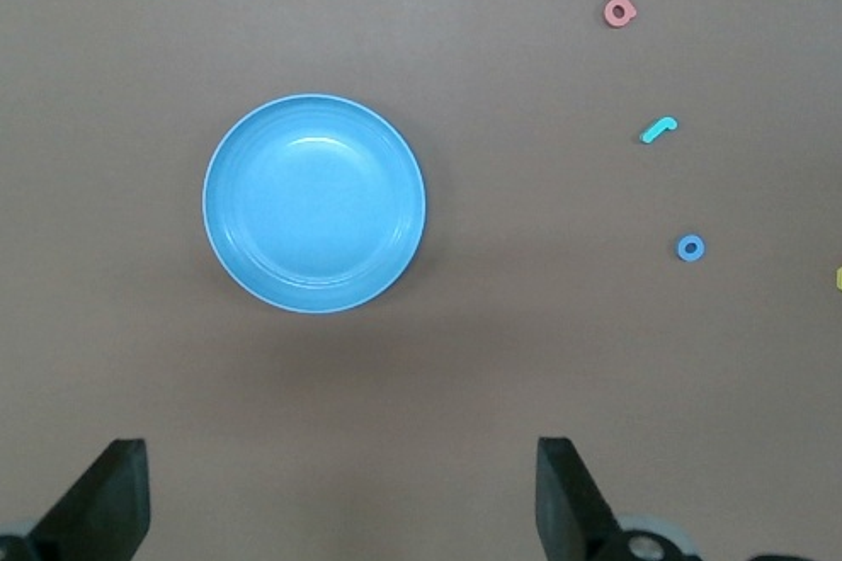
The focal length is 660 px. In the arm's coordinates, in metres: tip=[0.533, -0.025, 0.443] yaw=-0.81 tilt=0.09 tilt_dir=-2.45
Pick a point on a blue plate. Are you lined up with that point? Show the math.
Blue plate: at (315, 194)
Spot straight below the gripper: (378, 183)
Offset right in the picture ≈ -0.058 m
Offset up in the picture ≈ -0.010 m
Picture right, in the arm's axes = (cos(yaw), sin(yaw)) = (cos(-0.81), sin(-0.81)) = (0.689, -0.724)
Picture up, in the arm's axes = (-sin(yaw), cos(yaw)) = (0.724, 0.689)
Move = offset right × picture right + offset up × picture up = -0.058 × (0.689, -0.724) + (-0.010) × (0.724, 0.689) = (-0.047, 0.035) m
New position = tip + move = (0.533, -0.025) + (-0.047, 0.035) = (0.486, 0.010) m
Distance to move = √((-0.047)² + 0.035²) = 0.059 m
Lined up (within 0.02 m)? 0.059 ≥ 0.02, so no
